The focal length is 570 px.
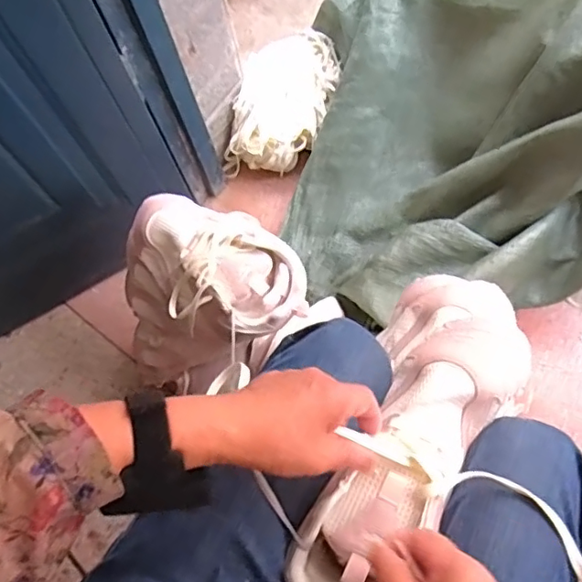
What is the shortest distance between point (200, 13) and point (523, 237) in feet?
1.855

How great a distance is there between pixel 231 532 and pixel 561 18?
2.445ft

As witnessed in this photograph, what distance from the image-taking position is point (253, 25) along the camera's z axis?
4.391 ft

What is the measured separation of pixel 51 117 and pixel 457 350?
57.1 cm

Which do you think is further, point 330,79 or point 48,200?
point 330,79

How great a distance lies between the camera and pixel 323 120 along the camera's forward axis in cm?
100.7

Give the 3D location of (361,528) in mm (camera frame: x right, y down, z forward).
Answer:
(51, 173, 417)

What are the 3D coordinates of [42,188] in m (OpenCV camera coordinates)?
(-0.338, -0.140, 0.779)

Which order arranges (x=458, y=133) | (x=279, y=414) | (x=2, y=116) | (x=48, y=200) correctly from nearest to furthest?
(x=279, y=414) → (x=2, y=116) → (x=48, y=200) → (x=458, y=133)

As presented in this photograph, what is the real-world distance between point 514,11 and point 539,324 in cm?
47.5

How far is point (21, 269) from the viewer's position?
0.893 meters

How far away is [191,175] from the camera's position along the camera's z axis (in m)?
0.992

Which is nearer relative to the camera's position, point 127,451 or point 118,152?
point 127,451

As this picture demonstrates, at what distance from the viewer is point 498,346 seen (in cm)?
48.6

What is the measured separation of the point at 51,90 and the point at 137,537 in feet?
1.732

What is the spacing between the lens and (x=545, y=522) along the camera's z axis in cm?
41.2

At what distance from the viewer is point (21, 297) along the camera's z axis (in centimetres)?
96.1

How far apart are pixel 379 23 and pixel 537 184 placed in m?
0.368

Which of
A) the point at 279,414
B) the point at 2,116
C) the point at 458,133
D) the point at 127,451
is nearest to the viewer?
the point at 127,451

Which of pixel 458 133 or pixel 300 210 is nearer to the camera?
pixel 458 133

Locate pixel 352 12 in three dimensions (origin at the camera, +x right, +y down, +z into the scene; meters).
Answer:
(0.101, -0.455, 0.935)

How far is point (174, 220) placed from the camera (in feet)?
2.385

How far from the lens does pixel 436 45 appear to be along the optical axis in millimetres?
898
